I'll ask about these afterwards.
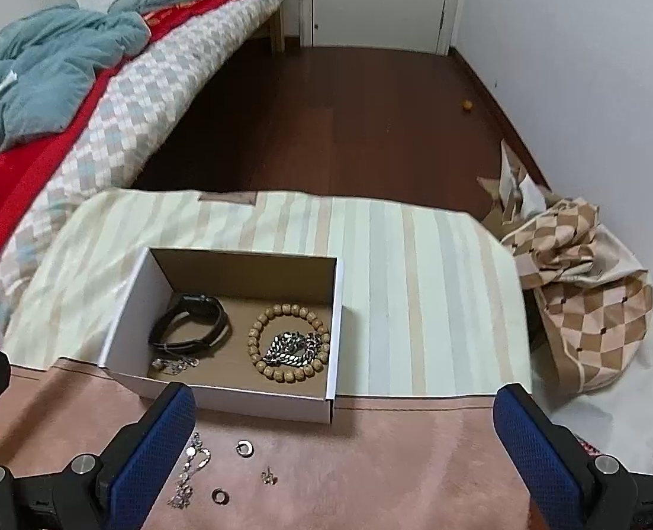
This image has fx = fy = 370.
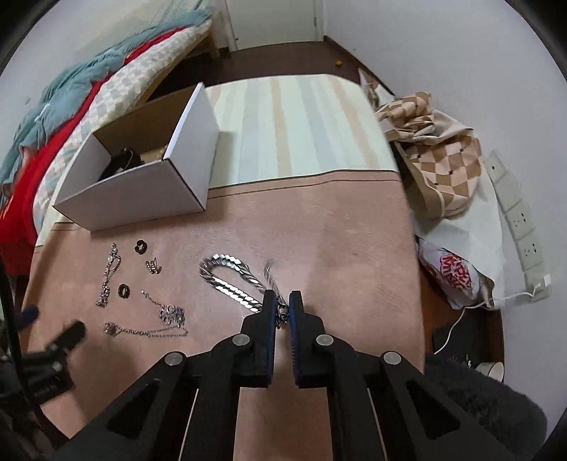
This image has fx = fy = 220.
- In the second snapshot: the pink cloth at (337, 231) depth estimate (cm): 17
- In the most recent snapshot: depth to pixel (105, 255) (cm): 18
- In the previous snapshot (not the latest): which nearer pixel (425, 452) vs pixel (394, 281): pixel (425, 452)
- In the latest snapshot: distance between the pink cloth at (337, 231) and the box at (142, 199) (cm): 16
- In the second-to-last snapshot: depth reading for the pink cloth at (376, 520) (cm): 23
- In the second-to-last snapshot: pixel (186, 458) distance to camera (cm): 25
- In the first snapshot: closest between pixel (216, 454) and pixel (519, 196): pixel (216, 454)
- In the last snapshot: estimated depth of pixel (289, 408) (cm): 12
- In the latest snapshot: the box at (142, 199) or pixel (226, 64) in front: box at (142, 199)
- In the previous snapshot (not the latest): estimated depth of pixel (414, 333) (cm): 33
